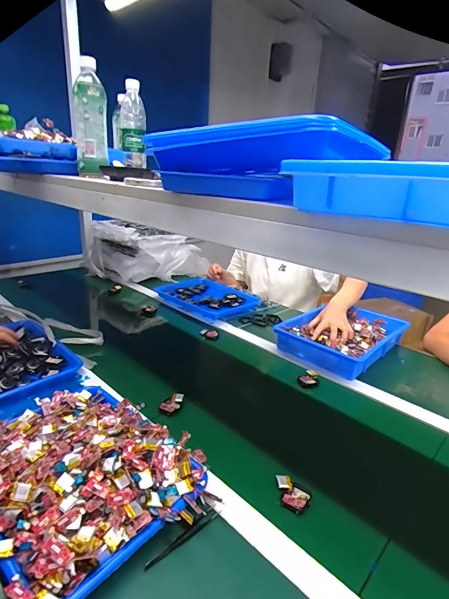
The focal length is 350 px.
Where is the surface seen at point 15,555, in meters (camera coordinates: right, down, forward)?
(-0.232, 0.284, 0.390)

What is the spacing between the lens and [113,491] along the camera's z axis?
1.421ft

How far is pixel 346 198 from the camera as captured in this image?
0.972 ft

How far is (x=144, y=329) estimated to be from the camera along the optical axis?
1.397 meters

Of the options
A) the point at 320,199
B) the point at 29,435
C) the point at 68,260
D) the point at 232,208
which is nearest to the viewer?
the point at 320,199

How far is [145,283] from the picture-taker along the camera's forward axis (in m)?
1.400

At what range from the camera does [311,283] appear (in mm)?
1292

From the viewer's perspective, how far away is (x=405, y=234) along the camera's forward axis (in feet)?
0.926

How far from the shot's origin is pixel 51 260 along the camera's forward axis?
1.916 meters

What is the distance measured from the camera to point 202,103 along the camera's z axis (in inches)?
81.23

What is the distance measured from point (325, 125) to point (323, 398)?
0.582 m

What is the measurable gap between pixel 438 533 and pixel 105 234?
145.3 centimetres

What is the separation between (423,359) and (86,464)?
857 mm

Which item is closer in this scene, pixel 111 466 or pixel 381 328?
pixel 111 466

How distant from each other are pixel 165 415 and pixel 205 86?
6.602 ft

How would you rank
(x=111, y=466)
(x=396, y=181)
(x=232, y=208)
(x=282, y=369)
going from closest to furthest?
(x=396, y=181) < (x=232, y=208) < (x=111, y=466) < (x=282, y=369)

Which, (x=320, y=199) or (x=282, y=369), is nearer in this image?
(x=320, y=199)

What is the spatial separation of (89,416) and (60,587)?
0.791 ft

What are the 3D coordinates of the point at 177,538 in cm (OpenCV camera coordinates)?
(-5.9, 29.8, 43.9)

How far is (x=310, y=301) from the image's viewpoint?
4.375ft

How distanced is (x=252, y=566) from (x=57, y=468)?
275 mm

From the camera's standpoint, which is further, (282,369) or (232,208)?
(282,369)

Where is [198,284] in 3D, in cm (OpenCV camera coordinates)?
(-9.4, -5.5, 129.4)
